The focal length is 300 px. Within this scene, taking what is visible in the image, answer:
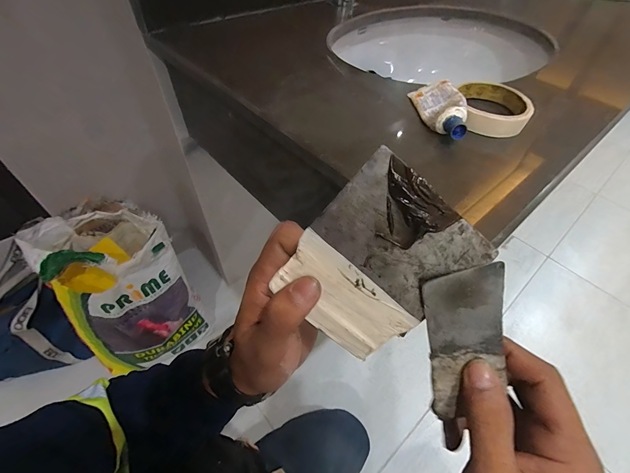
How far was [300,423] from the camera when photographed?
632 millimetres

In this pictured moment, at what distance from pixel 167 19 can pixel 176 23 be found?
0.014 metres

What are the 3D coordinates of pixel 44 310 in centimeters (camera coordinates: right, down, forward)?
(-63.7, 17.4, 71.2)

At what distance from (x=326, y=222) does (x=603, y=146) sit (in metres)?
2.419

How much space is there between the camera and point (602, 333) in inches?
40.56

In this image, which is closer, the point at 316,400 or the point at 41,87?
the point at 41,87

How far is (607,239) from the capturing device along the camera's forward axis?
1384mm

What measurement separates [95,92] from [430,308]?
864 mm

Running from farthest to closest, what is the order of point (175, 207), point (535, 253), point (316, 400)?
point (535, 253), point (175, 207), point (316, 400)

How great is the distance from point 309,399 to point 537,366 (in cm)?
85.7

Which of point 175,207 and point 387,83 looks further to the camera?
point 175,207

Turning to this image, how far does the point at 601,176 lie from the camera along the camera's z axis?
1.592m

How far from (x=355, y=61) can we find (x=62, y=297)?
829 millimetres

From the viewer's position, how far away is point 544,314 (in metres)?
1.093

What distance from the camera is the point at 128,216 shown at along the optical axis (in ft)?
2.372

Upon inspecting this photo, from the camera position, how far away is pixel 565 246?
53.31 inches

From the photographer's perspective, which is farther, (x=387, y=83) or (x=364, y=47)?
(x=364, y=47)

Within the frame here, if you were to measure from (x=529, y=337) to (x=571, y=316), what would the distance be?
0.181 m

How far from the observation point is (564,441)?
0.514 feet

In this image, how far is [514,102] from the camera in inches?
13.54

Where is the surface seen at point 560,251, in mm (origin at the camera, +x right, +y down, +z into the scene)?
(1081, 66, 1332)

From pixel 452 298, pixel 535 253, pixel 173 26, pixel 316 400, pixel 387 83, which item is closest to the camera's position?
pixel 452 298

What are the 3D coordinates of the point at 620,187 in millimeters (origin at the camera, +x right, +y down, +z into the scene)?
(1549, -250, 1534)
